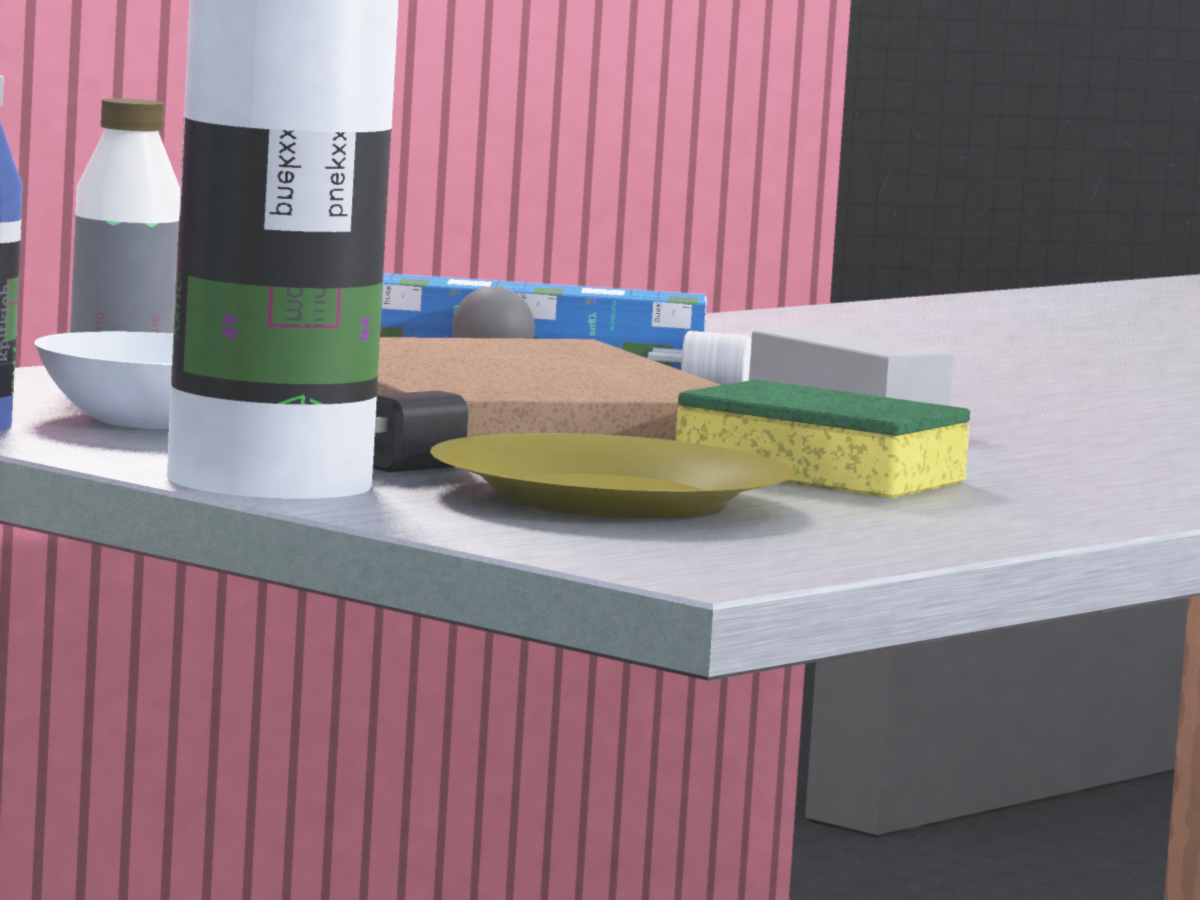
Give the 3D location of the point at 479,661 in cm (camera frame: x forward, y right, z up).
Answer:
(317.5, -8.1, -14.2)

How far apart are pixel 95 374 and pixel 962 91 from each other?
3.583 metres

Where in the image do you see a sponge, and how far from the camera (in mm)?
(833, 435), 2099 mm

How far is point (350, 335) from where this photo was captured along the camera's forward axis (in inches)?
78.36

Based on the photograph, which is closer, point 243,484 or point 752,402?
point 243,484

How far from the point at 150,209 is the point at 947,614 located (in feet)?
1.730

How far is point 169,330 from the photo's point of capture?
2.282 metres

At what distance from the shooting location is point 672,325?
8.068 ft

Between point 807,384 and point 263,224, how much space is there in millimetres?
435

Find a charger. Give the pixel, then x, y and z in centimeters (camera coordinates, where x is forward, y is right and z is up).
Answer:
[710, 356], at (242.1, 5.7, 4.8)

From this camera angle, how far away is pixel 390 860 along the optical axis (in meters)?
3.134

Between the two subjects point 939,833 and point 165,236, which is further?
point 939,833

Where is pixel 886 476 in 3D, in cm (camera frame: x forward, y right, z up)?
(208.7, 12.7, -1.2)

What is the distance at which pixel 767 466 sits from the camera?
205.7 cm

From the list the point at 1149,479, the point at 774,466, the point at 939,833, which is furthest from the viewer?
the point at 939,833

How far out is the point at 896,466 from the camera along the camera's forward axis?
208.6 centimetres

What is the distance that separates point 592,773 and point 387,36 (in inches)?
53.58

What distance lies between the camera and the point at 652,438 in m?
2.110

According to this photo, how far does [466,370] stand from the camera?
2.273 meters
